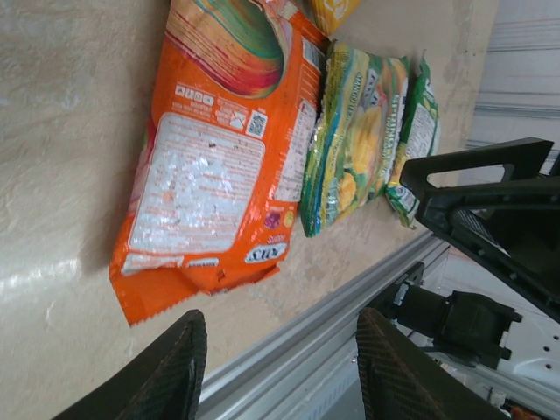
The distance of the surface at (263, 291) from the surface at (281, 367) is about 99 mm.
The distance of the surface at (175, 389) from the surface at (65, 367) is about 115 mm.
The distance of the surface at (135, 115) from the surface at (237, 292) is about 136 mm.
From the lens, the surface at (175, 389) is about 75 mm away.
